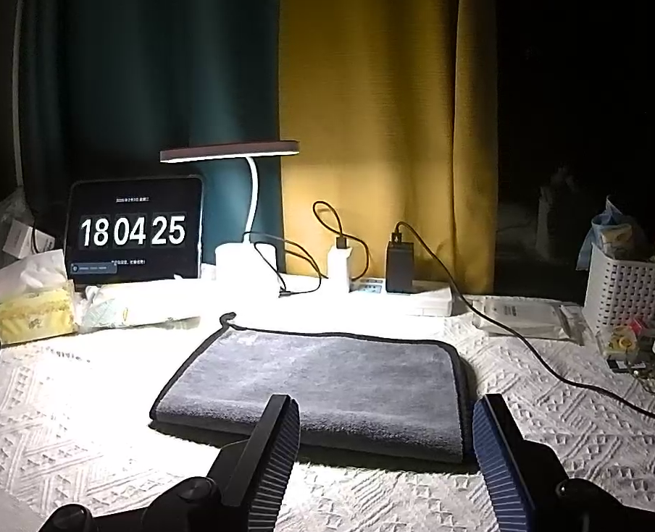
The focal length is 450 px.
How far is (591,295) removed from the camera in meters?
0.568

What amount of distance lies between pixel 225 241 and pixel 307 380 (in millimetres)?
351

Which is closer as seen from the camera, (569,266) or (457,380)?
(457,380)

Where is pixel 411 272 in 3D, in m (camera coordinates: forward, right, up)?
(0.623, 0.119, -0.009)

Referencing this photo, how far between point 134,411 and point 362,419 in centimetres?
23.7

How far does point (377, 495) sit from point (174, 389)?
0.760ft

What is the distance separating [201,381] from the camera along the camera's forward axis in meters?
0.448

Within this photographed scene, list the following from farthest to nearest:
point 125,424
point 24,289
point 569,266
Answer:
point 569,266, point 24,289, point 125,424

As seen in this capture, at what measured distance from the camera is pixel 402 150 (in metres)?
0.613

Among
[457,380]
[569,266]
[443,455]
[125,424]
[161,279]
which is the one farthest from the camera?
[161,279]

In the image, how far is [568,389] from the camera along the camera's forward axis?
16.86 inches

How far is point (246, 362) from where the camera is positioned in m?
0.490

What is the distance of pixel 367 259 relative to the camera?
70.6cm

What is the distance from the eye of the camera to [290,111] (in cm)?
64.4

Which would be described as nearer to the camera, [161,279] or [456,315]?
[456,315]

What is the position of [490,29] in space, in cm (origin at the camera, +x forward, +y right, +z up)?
(50.6, 20.6, 32.0)

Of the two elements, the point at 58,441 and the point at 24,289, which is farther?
the point at 24,289

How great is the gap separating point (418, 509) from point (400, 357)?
0.214 meters

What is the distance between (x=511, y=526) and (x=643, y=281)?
562 millimetres

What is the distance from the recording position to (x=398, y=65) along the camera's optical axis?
1.839ft

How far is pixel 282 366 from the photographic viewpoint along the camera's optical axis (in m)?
0.481

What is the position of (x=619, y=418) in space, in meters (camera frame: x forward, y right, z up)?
(0.367, 0.296, -0.156)

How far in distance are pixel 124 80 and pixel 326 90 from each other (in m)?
0.375
